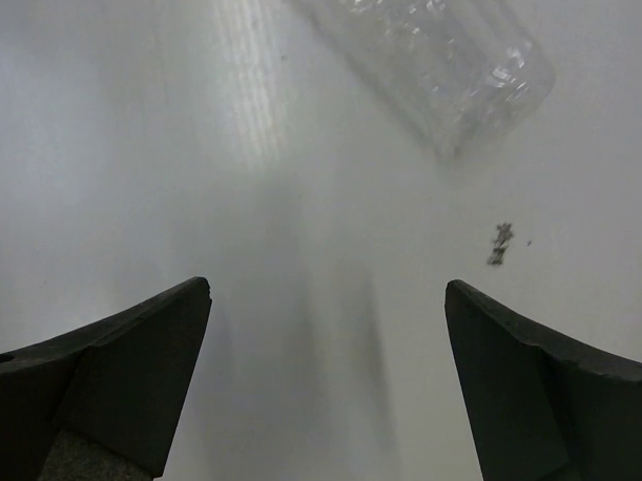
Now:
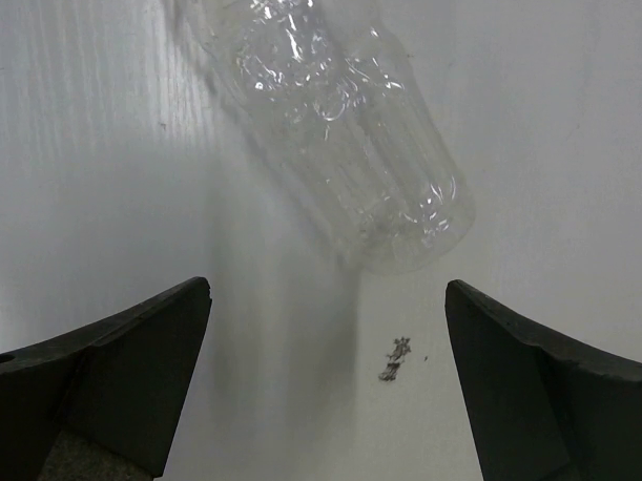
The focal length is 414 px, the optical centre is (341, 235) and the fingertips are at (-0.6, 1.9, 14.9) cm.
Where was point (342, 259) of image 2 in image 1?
[439, 154]
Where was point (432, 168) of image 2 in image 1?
[507, 36]
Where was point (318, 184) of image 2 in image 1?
[414, 87]
